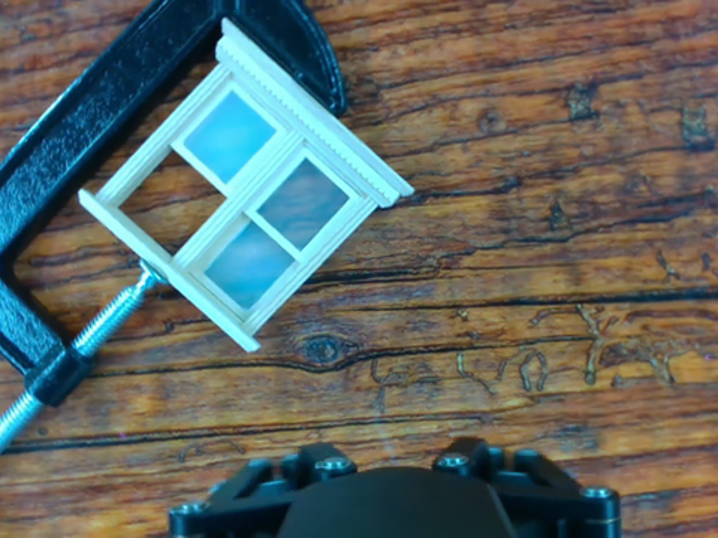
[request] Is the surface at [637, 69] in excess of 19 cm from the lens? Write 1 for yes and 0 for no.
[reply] 1
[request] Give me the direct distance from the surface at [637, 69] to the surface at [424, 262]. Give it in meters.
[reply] Straight line: 0.191 m.
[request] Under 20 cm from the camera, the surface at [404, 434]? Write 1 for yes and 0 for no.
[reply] 0
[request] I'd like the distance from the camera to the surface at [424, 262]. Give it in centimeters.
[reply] Estimated at 44.9 cm.
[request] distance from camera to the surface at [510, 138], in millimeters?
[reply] 447 mm from the camera.
